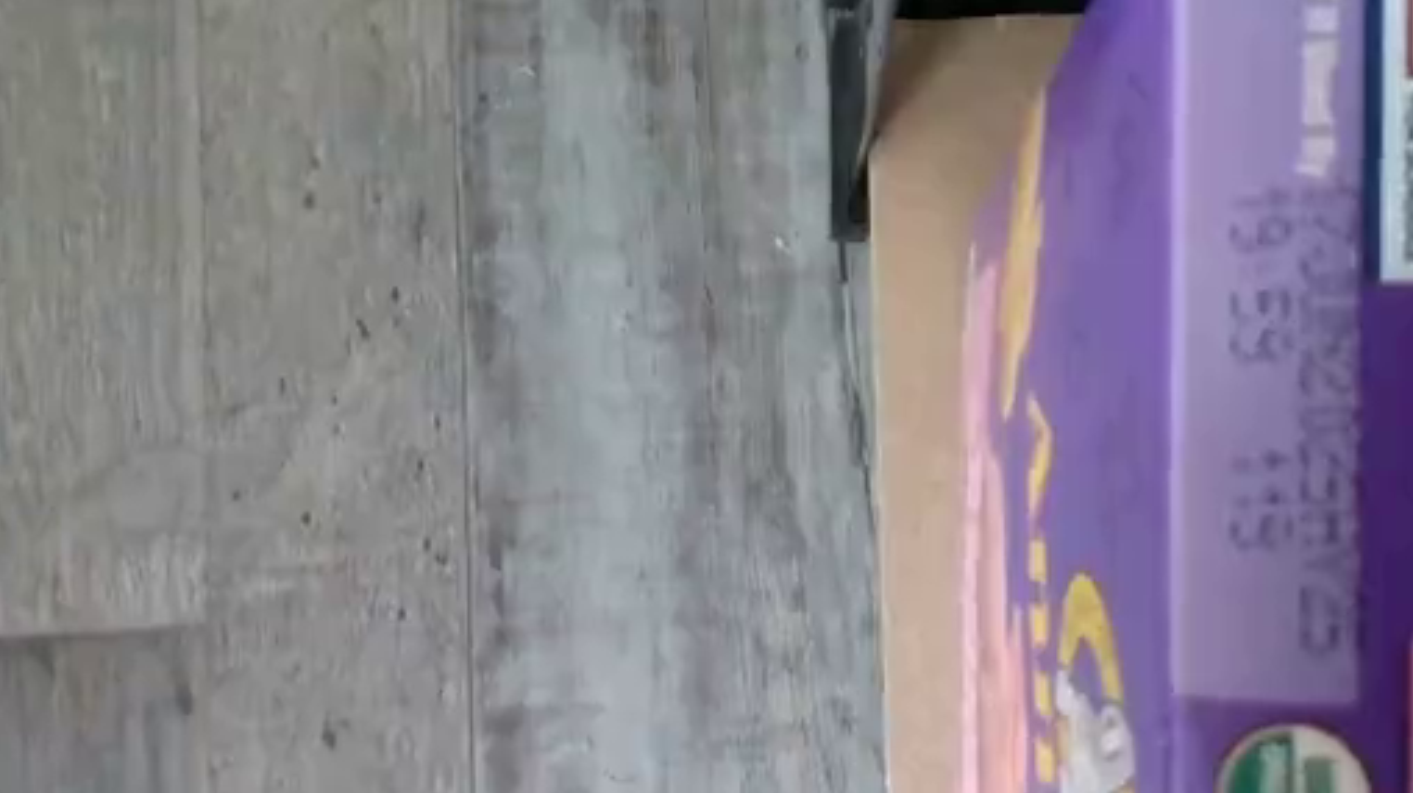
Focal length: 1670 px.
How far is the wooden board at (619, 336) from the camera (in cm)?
37.9
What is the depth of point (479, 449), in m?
0.38
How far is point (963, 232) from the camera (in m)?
0.31
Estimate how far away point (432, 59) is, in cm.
38.5
